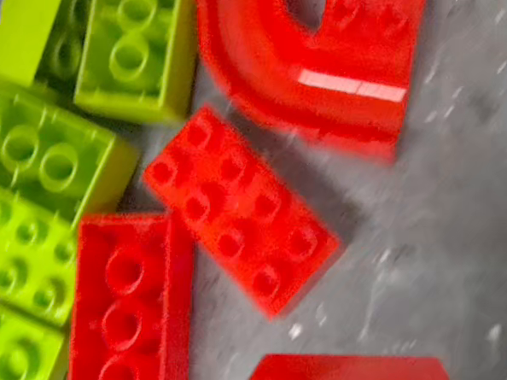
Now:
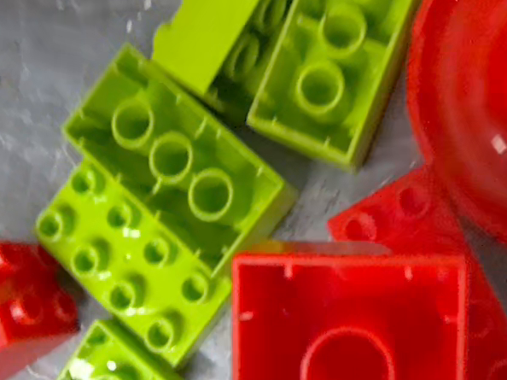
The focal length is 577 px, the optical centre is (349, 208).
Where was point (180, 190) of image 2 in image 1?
[33, 172]
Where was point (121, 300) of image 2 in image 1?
[4, 281]
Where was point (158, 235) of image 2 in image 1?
[26, 218]
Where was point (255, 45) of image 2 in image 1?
[75, 43]
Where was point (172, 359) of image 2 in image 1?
[60, 319]
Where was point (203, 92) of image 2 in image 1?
[31, 84]
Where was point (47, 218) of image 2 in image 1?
out of view
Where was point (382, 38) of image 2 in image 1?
[169, 6]
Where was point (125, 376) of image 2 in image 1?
[23, 346]
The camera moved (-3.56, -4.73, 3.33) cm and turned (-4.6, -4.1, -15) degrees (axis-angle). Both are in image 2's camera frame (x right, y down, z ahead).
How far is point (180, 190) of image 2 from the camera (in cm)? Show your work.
In image 1: (33, 172)
Lens distortion: small
With the camera's turn undone = (33, 172) rotated by (4.6, 4.1, 15) degrees = (106, 54)
Parallax in y = 54 - 190 = -136 px
Pixels from centre = 54 - 208 = -154 px
Depth = (focal length * move down - pixels from centre * move ahead) / parallax = (577 * (-4.73) - (-154) * 3.33) / (-136) = (-2729.21 - (-512.82)) / (-136) = -2216.39 / (-136) = 16.3 cm
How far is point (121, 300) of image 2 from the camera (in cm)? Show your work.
In image 1: (4, 281)
Lens distortion: small, but non-square pixels can throw off triangulation
Estimated depth ≈ 17.3 cm
